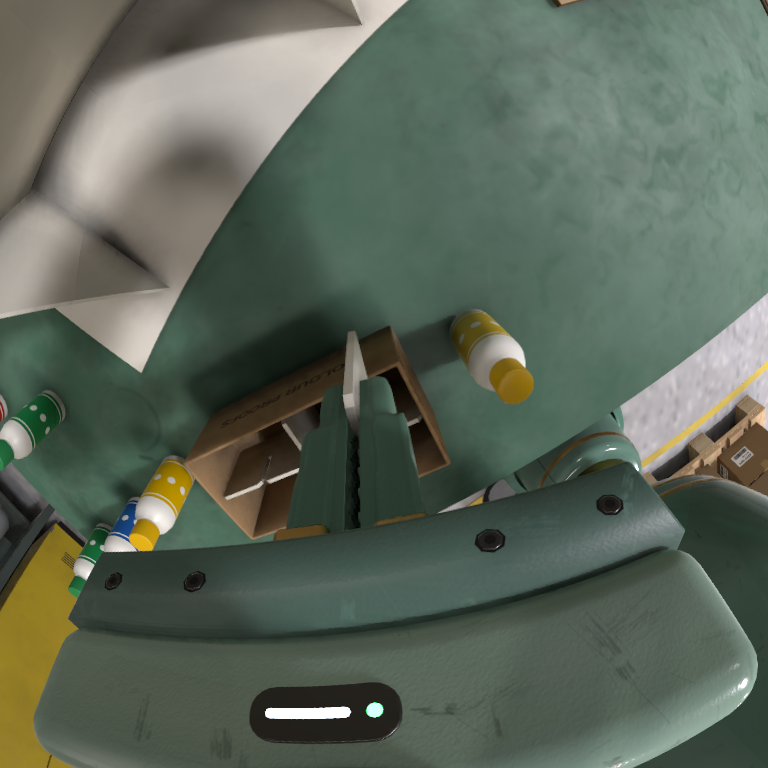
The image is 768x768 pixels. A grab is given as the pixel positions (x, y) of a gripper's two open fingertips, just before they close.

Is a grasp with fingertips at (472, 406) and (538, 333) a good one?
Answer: Yes

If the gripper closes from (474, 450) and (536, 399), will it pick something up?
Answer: No

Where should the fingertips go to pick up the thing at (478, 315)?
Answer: [[461, 389], [530, 334]]

